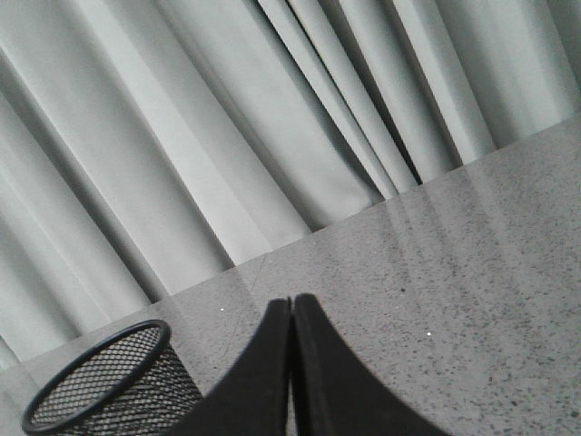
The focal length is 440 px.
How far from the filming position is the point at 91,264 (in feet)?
2.25

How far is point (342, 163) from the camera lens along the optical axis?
25.28 inches

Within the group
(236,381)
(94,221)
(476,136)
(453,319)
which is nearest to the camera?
(236,381)

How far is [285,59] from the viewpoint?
0.59 meters

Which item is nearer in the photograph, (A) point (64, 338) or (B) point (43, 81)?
(B) point (43, 81)

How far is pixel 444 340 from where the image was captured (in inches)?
11.36

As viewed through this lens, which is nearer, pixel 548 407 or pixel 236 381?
pixel 236 381

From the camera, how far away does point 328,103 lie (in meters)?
0.58

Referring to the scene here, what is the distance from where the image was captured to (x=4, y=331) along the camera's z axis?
2.446 feet

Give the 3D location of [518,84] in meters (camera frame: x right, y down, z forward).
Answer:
(0.284, -0.156, 0.566)

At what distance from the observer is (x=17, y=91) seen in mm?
653

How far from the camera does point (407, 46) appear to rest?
0.56 metres

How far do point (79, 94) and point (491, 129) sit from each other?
0.57 metres

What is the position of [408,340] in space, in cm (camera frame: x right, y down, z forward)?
(7.8, 9.0, 30.6)

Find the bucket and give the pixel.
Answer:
[114,381]

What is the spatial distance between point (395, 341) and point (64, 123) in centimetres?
54.2

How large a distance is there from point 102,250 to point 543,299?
0.61 meters

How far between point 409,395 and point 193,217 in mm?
486
